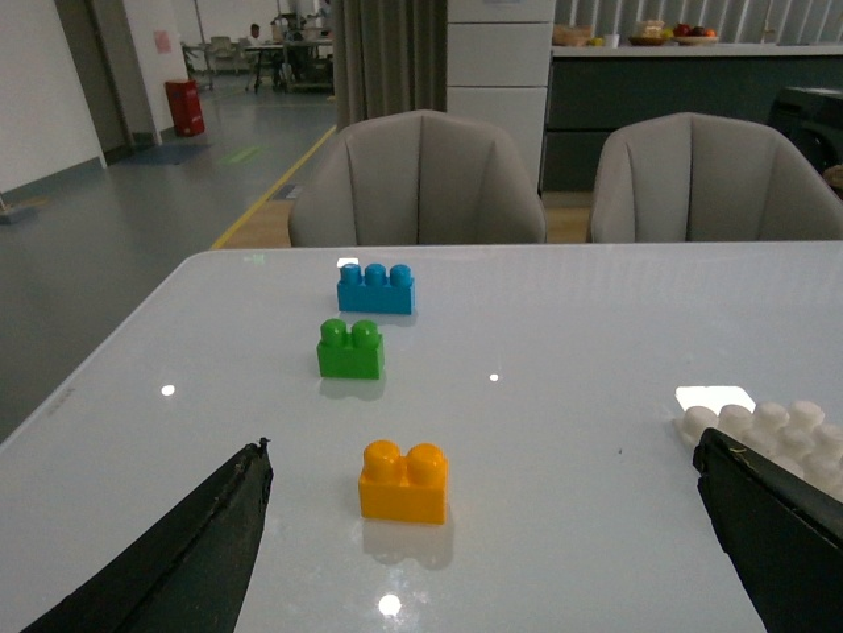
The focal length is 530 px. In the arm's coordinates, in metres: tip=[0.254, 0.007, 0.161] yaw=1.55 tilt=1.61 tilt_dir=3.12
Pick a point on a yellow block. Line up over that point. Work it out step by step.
Yellow block: pixel (402, 480)
Where the gripper would land: below the picture
Error right in the picture ≈ -0.014 m
Error up in the picture ≈ 0.204 m
Picture right, in the arm's axes = (cos(yaw), sin(yaw)) = (cos(1.55), sin(1.55)) = (0.021, 1.000)
Picture up, in the arm's axes = (-sin(yaw), cos(yaw)) = (-1.000, 0.021)
Move = error right × picture right + error up × picture up = -0.014 × (0.021, 1.000) + 0.204 × (-1.000, 0.021) = (-0.204, -0.010) m
New position = tip + move = (0.254, 0.007) + (-0.204, -0.010) = (0.050, -0.003) m
Length of the move = √((-0.204)² + (-0.010)²) = 0.204 m
Lined up already (within 0.02 m)? 0.204 ≥ 0.02, so no
